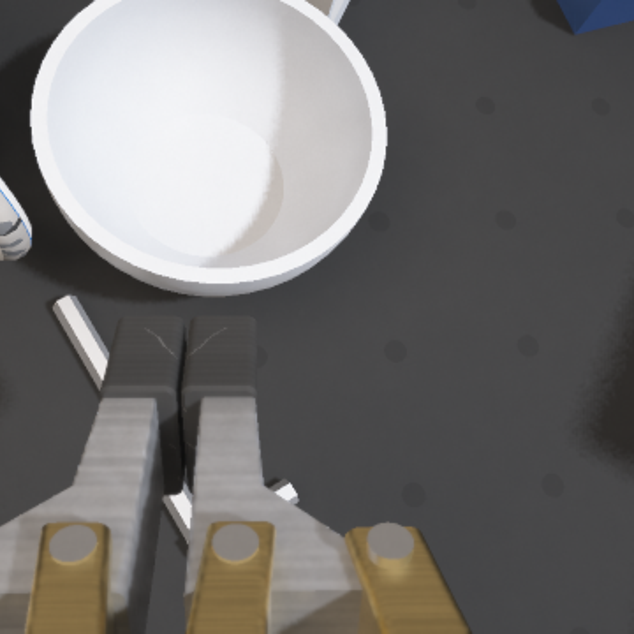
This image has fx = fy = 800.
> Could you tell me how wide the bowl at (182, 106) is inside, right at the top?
about 77 mm
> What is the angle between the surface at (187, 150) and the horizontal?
about 0 deg
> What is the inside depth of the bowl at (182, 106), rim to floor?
about 34 mm
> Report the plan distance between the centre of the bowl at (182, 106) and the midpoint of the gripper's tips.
about 74 mm
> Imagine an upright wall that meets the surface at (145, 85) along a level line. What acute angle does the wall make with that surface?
about 40 deg
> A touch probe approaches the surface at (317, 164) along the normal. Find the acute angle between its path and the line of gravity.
about 51 deg
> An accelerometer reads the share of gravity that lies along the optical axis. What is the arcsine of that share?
about 69 deg
